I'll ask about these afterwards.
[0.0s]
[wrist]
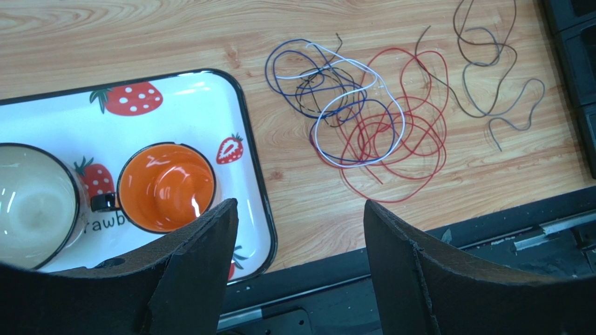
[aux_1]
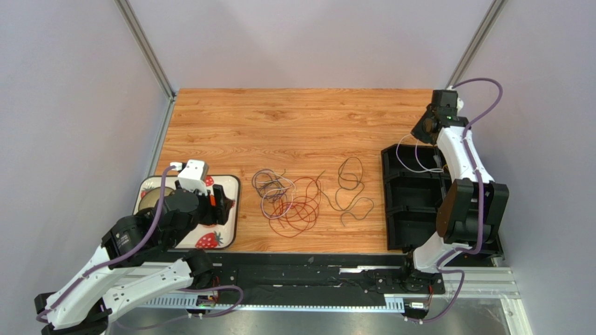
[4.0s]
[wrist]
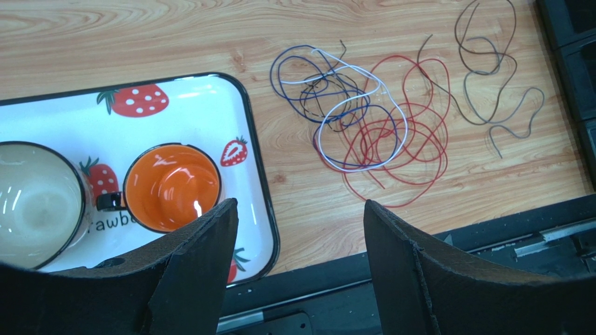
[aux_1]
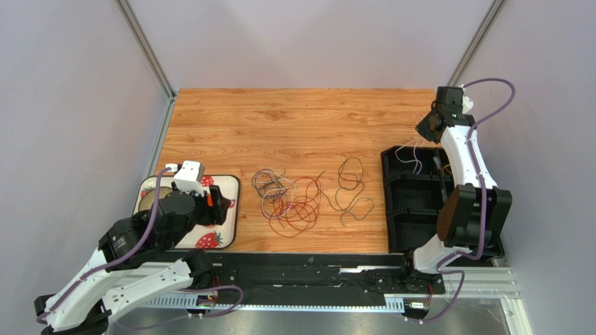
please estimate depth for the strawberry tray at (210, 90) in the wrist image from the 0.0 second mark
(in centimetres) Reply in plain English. 38.7cm, roughly.
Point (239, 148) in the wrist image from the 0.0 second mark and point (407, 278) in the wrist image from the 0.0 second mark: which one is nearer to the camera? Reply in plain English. Point (407, 278) in the wrist image from the 0.0 second mark is closer to the camera.
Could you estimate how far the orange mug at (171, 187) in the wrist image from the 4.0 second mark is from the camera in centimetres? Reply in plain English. Estimated at 35.3cm.
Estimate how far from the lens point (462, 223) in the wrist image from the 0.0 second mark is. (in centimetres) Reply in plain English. It's roughly 42.5cm from the lens.
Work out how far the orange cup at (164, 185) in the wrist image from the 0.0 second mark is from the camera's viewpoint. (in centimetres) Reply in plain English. That's 34.7cm.
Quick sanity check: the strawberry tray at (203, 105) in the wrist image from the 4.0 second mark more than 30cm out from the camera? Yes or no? Yes
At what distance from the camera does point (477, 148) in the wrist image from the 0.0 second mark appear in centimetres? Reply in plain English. Roughly 44.2cm from the viewpoint.
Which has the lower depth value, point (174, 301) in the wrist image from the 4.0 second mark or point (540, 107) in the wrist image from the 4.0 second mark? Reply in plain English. Point (174, 301) in the wrist image from the 4.0 second mark is nearer the lens.
